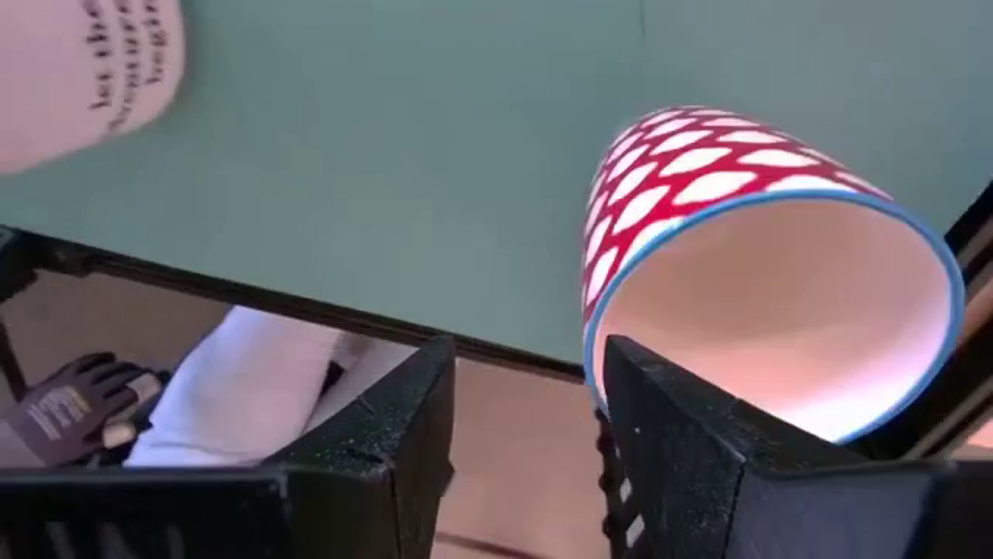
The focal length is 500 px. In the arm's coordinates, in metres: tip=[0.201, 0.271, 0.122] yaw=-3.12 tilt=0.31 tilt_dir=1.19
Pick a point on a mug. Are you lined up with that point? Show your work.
Mug: at (90, 52)
Going straight down, the gripper lands at: (562, 149)
Offset right in the picture ≈ -0.151 m
Offset up in the picture ≈ 0.043 m
Picture right, in the arm's axes = (cos(yaw), sin(yaw)) = (cos(-3.12), sin(-3.12)) = (-1.000, -0.022)
Picture up, in the arm's axes = (-sin(yaw), cos(yaw)) = (0.022, -1.000)
Move = offset right * picture right + offset up * picture up = -0.151 * (-1.000, -0.022) + 0.043 * (0.022, -1.000) = (0.152, -0.040) m
New position = tip + move = (0.201, 0.271) + (0.152, -0.040) = (0.353, 0.231) m
Length of the move = sqrt(0.152^2 + (-0.040)^2) = 0.157 m
Lined up (within 0.02 m)? 0.157 >= 0.02, so no
